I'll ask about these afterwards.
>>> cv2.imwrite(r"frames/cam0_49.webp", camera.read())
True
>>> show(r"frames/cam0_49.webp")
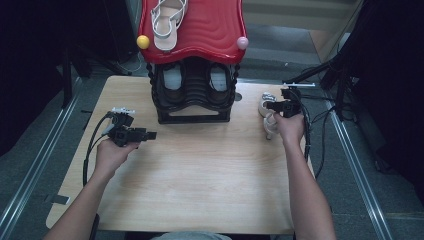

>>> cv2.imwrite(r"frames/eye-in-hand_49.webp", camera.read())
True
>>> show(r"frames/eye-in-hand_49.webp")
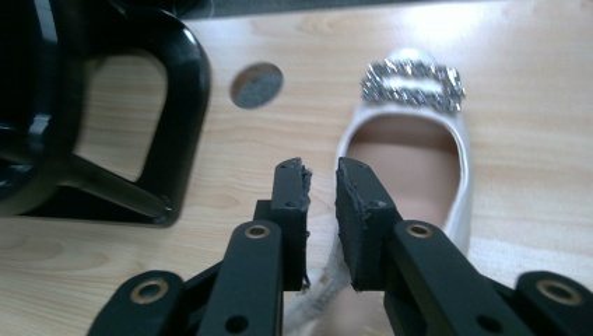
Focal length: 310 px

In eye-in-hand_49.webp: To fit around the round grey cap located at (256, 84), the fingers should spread 4.9 cm.
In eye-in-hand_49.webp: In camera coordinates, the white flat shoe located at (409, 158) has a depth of 20.2 cm.
